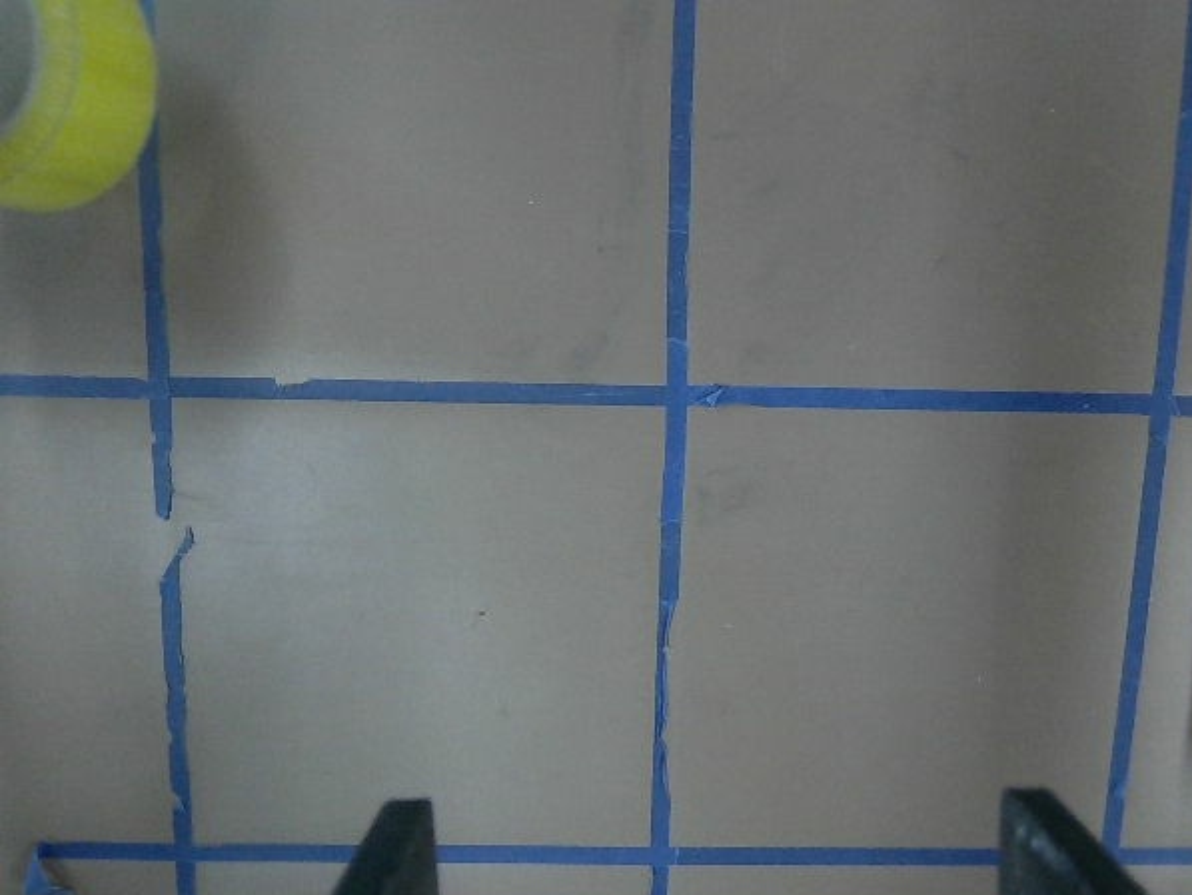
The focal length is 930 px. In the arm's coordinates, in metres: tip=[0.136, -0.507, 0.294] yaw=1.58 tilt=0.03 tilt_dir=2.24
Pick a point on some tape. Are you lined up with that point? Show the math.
Tape: at (76, 58)
Where the gripper would land: (654, 541)
Gap right in the image ≈ -0.210 m
Gap up in the image ≈ 0.200 m
Image right, in the arm's axes = (cos(yaw), sin(yaw)) = (cos(1.58), sin(1.58)) = (-0.009, 1.000)
Image up, in the arm's axes = (-sin(yaw), cos(yaw)) = (-1.000, -0.009)
Move = gap right · image right + gap up · image up = -0.210 · (-0.009, 1.000) + 0.200 · (-1.000, -0.009) = (-0.198, -0.212) m
New position = tip + move = (0.136, -0.507) + (-0.198, -0.212) = (-0.062, -0.719) m
Distance to move = √((-0.198)² + (-0.212)²) = 0.290 m
Lined up (within 0.02 m)? 0.290 ≥ 0.02, so no
